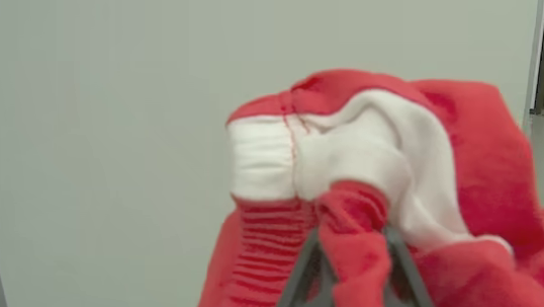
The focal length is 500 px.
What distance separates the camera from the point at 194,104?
0.582 metres

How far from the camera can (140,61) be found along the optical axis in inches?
21.38

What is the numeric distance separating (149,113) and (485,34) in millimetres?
630

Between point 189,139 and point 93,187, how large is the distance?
0.380ft

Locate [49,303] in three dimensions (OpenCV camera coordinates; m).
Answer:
(-0.231, 0.157, 0.529)

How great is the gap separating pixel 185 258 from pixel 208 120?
170 millimetres

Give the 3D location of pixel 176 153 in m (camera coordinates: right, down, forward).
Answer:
(-0.105, 0.001, 0.580)

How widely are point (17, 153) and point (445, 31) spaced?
64.4 cm

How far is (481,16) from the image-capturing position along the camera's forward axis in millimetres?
856

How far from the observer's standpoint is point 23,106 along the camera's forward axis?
0.491 m

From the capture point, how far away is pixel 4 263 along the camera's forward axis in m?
0.502

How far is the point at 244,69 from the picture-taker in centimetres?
61.0

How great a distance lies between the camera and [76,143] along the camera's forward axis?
1.709ft

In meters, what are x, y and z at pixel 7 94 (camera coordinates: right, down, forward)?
(-0.235, -0.051, 0.484)

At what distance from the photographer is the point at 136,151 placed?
0.554 meters

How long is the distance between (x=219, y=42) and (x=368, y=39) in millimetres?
237

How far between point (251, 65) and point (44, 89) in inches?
8.89

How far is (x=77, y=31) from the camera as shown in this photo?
0.508 m
